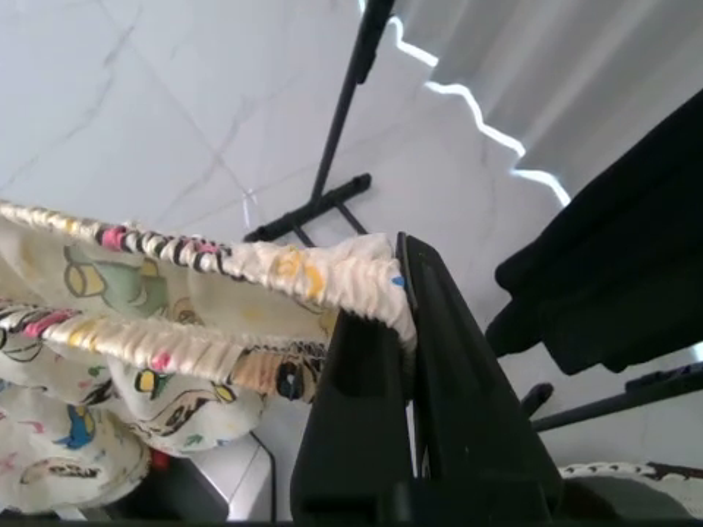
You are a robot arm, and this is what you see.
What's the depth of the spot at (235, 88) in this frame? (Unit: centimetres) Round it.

135 centimetres.

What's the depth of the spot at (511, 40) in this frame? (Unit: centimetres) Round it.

131 centimetres.

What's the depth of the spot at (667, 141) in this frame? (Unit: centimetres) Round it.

53 centimetres.

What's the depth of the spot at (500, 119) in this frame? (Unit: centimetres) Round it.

147 centimetres.

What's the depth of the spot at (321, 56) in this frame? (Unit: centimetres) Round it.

149 centimetres.

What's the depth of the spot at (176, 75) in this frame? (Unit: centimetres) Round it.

132 centimetres.

